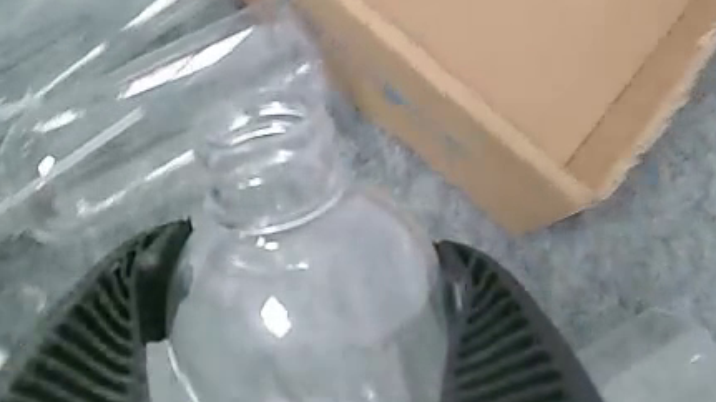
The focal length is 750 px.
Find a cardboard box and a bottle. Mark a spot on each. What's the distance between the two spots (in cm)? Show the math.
Cardboard box: at (520, 10), depth ~ 28.2 cm
Bottle: at (306, 304), depth ~ 11.7 cm
Gap in the image plane ~ 10.5 cm
Depth gap = 28.2 - 11.7 = 16.5 cm
Distance = sqrt(gap in the image plane**2 + depth gap**2) = sqrt(10.5**2 + 16.5**2) = 19.6 cm
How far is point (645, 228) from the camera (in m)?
0.257
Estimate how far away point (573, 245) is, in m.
0.252
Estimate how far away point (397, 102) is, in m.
0.233
